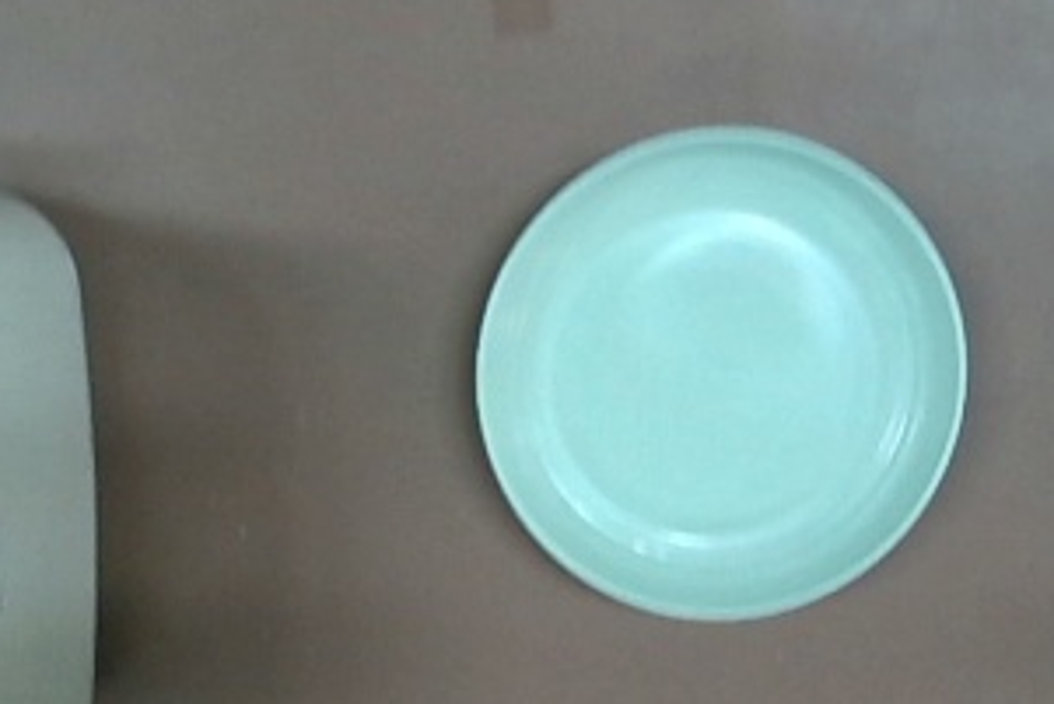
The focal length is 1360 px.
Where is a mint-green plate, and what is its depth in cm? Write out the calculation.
Pixel: (723, 355)
Opposite edges: (721, 127), (721, 618)
Size in pixels = 618 − 127 = 491 px
Physical size ≈ 20.2 cm
Distance from the camera = focal length × physical size / size in pixels = 1360 × 20.2 / 491 = 56.0 cm
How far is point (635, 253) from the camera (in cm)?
55.8
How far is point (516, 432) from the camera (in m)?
0.559
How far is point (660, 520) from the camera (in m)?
0.575
